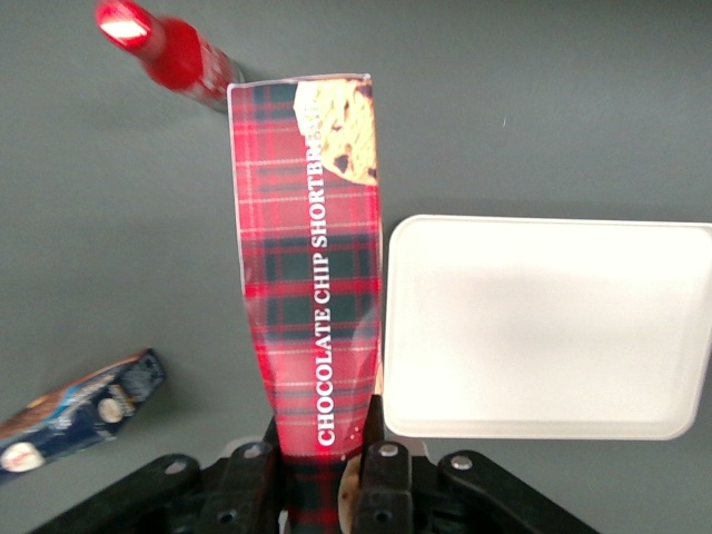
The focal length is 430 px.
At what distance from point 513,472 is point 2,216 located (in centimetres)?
66.1

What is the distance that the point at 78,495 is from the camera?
53.5 cm

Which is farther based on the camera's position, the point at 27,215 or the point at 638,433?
the point at 638,433

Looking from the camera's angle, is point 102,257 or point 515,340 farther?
point 515,340

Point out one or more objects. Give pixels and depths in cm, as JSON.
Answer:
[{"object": "tray", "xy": [544, 323], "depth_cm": 50.6}, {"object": "red bottle", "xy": [167, 45], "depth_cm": 29.8}, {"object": "blue cookie box", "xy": [79, 413], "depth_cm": 36.5}, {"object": "red cookie box", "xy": [312, 268], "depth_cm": 11.5}]

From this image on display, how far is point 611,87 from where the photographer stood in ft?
1.483

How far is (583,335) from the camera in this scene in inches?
20.12

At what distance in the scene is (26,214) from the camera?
1.493ft

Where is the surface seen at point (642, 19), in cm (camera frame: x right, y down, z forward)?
(28.9, -25.8, 43.8)

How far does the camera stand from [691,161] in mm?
473

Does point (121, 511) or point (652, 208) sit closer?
point (121, 511)

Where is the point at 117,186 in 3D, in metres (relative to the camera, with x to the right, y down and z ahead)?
(-0.255, -0.091, 0.452)

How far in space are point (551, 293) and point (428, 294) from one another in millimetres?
143

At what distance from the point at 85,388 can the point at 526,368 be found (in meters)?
0.483

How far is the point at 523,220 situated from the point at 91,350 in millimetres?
510

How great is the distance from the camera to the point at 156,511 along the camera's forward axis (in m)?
0.100

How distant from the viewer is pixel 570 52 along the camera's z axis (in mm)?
442

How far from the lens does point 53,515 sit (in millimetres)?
541
